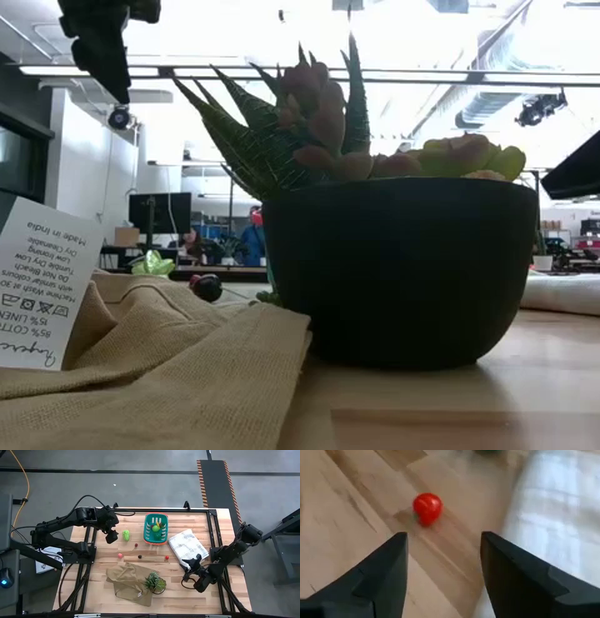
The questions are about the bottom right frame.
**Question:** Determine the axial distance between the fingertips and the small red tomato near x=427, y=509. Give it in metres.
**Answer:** around 0.107 meters

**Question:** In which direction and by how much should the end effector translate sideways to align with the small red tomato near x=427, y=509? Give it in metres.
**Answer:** left 0.006 meters

